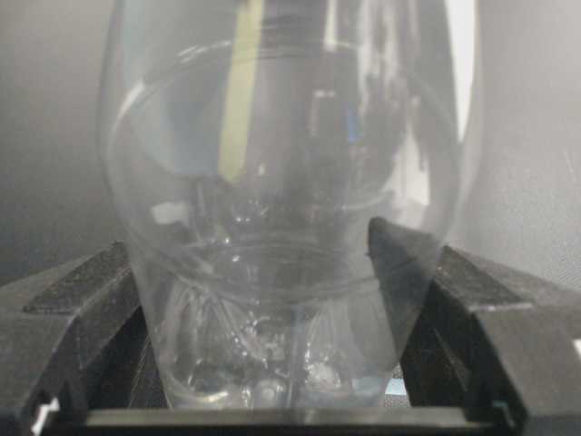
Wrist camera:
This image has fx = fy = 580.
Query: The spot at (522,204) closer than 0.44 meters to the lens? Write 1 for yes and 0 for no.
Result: 1
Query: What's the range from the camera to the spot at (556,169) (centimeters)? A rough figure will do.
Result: It's about 18 centimeters away.
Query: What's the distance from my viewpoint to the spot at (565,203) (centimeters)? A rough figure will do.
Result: Somewhere near 18 centimeters.
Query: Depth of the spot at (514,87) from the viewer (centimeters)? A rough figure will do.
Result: That's 19 centimeters.
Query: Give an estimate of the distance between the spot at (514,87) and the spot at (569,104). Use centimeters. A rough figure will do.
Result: About 2 centimeters apart.
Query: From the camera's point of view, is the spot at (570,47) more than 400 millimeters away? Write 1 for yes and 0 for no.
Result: 0
